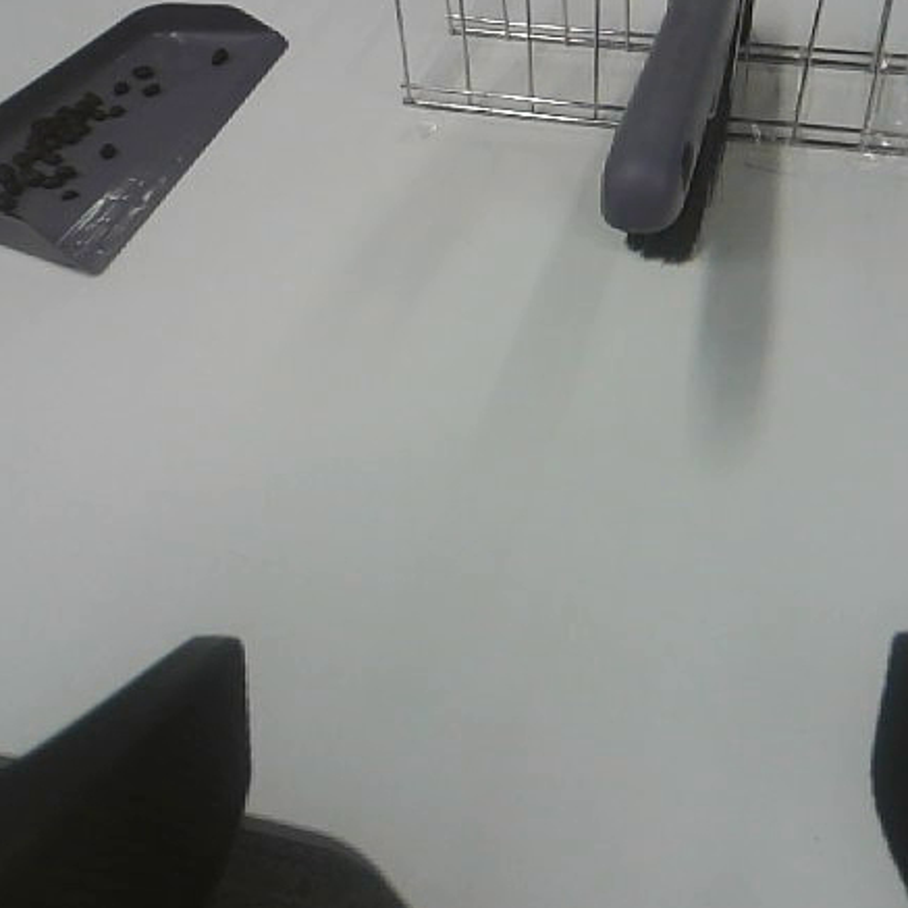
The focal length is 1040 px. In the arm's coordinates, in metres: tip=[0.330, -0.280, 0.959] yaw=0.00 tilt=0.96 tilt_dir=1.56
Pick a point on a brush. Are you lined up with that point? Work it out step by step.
Brush: pixel (676, 111)
Spot straight below the gripper: below the picture
Error right in the picture ≈ 0.049 m
Error up in the picture ≈ 0.265 m
Picture right, in the arm's axes = (cos(yaw), sin(yaw)) = (cos(0.00), sin(0.00)) = (1.000, 0.000)
Picture up, in the arm's axes = (-sin(yaw), cos(yaw)) = (0.000, 1.000)
Move = error right * picture right + error up * picture up = 0.049 * (1.000, 0.000) + 0.265 * (0.000, 1.000) = (0.049, 0.265) m
New position = tip + move = (0.330, -0.280) + (0.049, 0.265) = (0.379, -0.015) m
Length of the move = sqrt(0.049^2 + 0.265^2) = 0.269 m
Lined up (within 0.02 m)? 0.269 >= 0.02, so no
